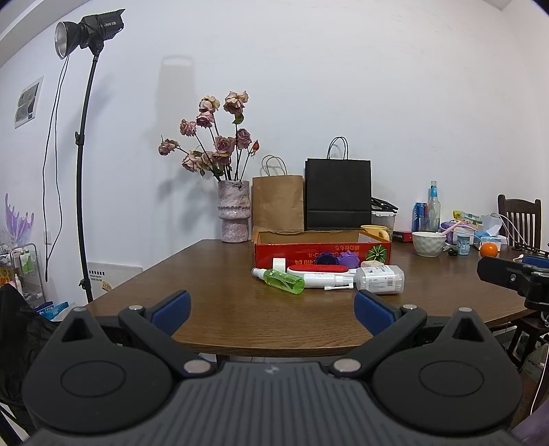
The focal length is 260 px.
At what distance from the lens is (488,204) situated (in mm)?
1003

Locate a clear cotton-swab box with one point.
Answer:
(379, 280)

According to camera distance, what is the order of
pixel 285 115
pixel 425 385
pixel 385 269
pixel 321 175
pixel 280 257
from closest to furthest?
1. pixel 425 385
2. pixel 385 269
3. pixel 280 257
4. pixel 321 175
5. pixel 285 115

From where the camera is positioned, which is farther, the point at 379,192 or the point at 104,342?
the point at 379,192

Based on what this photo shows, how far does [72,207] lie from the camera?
3.676ft

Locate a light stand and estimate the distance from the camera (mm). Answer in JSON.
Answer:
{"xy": [79, 165], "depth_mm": 749}

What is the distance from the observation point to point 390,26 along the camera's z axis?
91.7cm

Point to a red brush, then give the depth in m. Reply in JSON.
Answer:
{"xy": [320, 268], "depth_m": 0.513}

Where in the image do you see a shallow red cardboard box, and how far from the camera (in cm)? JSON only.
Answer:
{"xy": [322, 247], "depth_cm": 56.2}

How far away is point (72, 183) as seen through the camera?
1105 millimetres

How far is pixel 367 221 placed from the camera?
938 mm

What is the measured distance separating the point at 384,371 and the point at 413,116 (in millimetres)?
1249

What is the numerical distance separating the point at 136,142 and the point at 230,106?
627 mm

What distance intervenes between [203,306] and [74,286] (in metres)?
1.341

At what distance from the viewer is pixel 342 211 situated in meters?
0.943

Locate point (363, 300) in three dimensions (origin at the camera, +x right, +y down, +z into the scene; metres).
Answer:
(0.047, 0.037, 0.125)

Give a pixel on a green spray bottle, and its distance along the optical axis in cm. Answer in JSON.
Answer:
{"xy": [280, 280], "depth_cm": 47.5}

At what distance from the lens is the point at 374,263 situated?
1.733 ft

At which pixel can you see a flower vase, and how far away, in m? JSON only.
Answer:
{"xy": [234, 219], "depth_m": 0.970}

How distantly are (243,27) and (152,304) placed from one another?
126.6 centimetres

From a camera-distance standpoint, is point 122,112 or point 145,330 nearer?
point 145,330

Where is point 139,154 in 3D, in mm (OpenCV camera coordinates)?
(-639, -357, 1073)

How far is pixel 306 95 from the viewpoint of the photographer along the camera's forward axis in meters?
1.004
